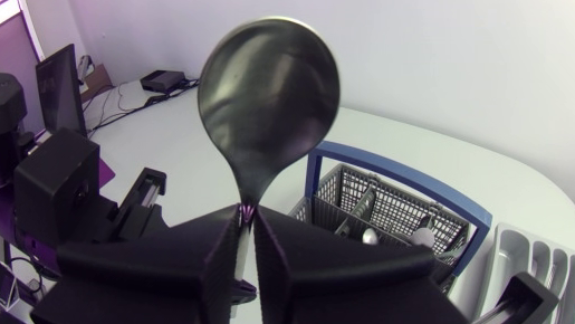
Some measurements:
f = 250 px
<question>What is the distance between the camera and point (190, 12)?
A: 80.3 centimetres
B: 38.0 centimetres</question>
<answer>A</answer>
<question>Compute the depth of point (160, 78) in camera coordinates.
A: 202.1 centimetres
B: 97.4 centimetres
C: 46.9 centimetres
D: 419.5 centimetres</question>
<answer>B</answer>
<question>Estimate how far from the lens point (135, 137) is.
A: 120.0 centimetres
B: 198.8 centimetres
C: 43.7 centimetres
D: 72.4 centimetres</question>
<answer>D</answer>
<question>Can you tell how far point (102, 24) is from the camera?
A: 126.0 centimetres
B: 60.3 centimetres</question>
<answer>A</answer>
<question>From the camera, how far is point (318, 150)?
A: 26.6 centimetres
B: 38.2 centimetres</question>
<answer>A</answer>
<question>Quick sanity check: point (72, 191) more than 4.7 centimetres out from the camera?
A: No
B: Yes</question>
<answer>B</answer>
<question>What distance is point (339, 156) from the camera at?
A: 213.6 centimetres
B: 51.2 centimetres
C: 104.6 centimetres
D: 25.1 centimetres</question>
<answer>D</answer>
